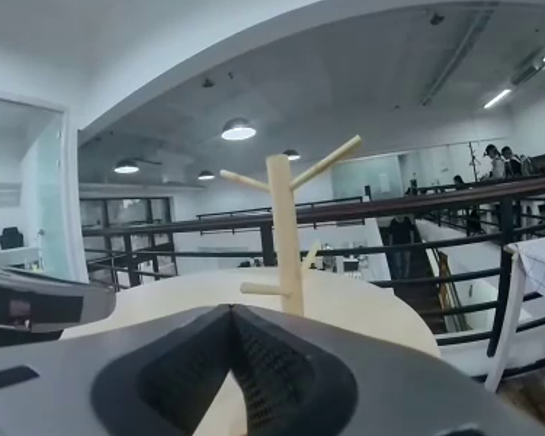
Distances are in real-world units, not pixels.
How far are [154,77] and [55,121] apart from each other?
1.517 meters

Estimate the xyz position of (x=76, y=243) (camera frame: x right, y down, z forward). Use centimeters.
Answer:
(-199.7, 31.0, 172.8)

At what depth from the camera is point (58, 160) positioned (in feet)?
5.251

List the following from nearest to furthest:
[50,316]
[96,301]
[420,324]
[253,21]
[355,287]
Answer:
1. [50,316]
2. [96,301]
3. [420,324]
4. [355,287]
5. [253,21]

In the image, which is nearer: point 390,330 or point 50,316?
point 50,316

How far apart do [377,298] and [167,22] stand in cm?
229.6

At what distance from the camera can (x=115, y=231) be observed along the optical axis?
1.717 meters

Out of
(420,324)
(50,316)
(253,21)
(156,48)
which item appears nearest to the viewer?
(50,316)

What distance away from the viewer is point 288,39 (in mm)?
2688

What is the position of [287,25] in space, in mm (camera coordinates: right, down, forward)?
(137, -1203, 1102)

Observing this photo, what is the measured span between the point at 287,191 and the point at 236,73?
3946 mm

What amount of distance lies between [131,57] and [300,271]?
236.1 cm

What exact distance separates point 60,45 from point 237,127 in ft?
8.359

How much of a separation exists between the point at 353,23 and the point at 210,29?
2614 millimetres

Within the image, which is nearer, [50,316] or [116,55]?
[50,316]

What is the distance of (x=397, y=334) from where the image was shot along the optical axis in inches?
16.48

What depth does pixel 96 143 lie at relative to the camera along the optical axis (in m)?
3.879

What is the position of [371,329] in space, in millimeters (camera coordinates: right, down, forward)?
(224, 247, 459)

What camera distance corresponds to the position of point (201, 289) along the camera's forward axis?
0.780m

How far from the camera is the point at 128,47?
4.792 ft

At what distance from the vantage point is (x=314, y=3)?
37.26 inches

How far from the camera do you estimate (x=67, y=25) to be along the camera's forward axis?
4.138ft
